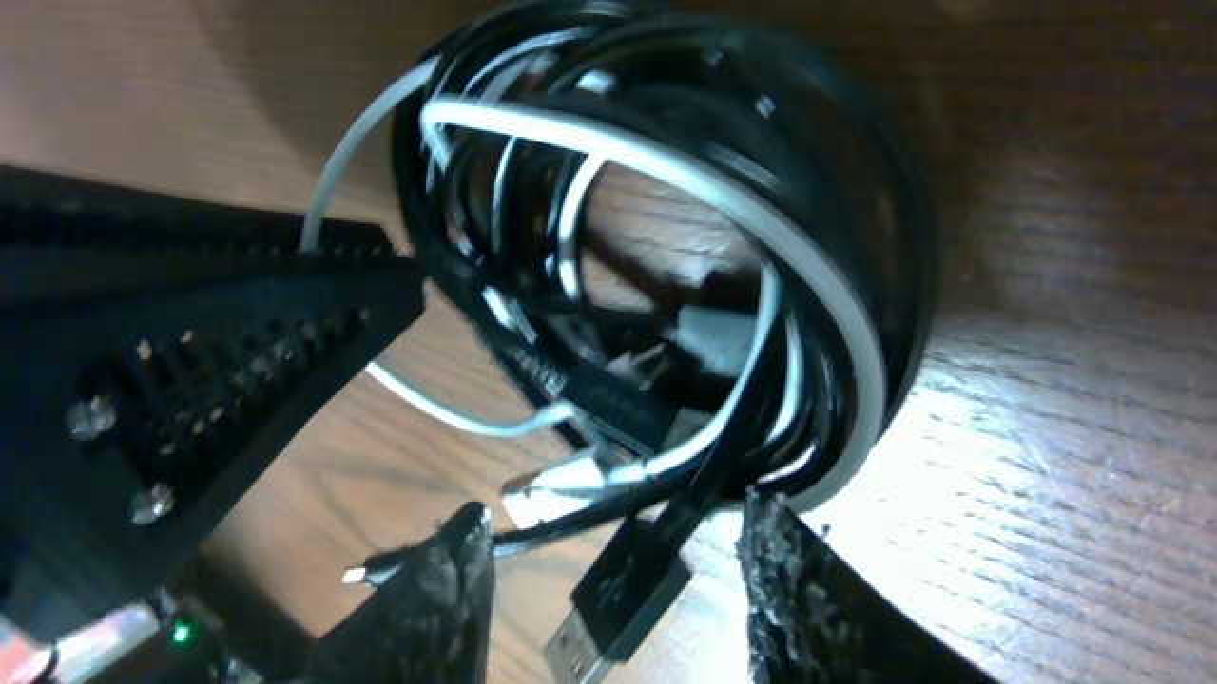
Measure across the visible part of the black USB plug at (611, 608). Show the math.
True size ≈ 1.2 cm
Opposite edges: (578, 584), (647, 634)
Apparent size = √((647 - 578)² + (634 - 584)²) = 85 px
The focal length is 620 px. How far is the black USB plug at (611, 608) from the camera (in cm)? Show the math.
Depth = focal length × true size / apparent size = 620 × 1.2 / 85 = 8.8 cm
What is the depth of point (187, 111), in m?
0.198
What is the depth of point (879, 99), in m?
0.090
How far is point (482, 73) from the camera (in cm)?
10.9
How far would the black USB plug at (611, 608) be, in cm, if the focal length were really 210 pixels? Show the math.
Depth = focal length × true size / apparent size = 210 × 1.2 / 85 = 3.0 cm
